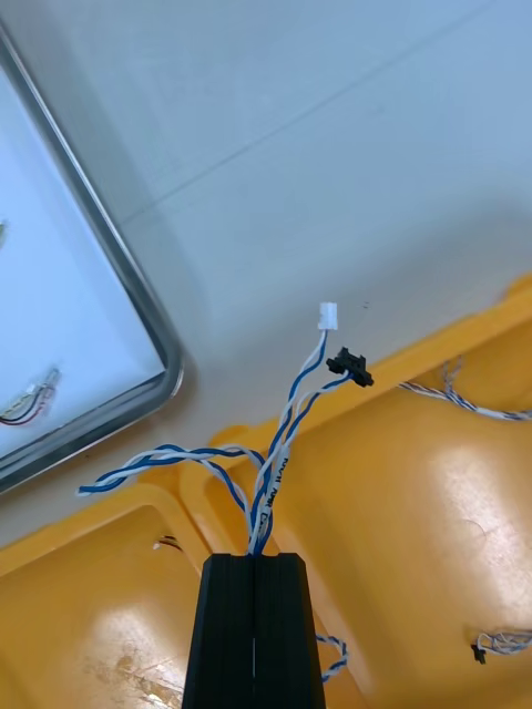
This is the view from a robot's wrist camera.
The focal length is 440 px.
<question>Less than 20 cm between the lens and the point at x=321, y=543? Answer yes or no.</question>
<answer>No.</answer>
<question>Compute the depth of the point at x=426, y=418 in camera coordinates. Reply in plain English.</question>
<answer>It's 32.5 cm away.</answer>
<question>What distance is there between the point at x=152, y=373 and the point at x=145, y=189? Reply in plain English.</question>
<answer>Straight line: 13.6 cm.</answer>
<question>Estimate, in the real 3D scene, the distance from the point at x=458, y=616 to the point at x=321, y=543. Reply in plain English.</question>
<answer>12.5 cm</answer>
<question>At what distance from the camera does the point at x=145, y=189 appear? Reply in plain English.</question>
<answer>Around 31.9 cm.</answer>
